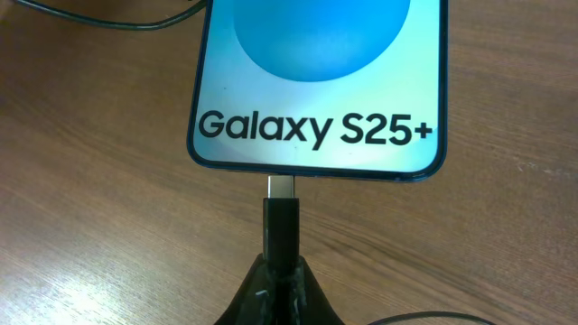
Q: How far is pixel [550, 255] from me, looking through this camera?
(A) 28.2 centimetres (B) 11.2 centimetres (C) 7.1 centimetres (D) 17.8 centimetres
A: (A) 28.2 centimetres
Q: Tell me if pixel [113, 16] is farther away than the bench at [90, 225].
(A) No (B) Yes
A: (B) Yes
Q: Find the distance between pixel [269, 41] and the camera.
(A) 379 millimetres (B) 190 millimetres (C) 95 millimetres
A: (C) 95 millimetres
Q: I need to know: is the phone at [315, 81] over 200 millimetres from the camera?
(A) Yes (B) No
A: (B) No
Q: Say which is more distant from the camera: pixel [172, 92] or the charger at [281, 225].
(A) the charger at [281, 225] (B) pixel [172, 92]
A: (B) pixel [172, 92]
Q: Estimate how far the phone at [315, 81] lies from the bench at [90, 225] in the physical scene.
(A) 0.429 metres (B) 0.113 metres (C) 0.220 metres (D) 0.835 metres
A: (A) 0.429 metres
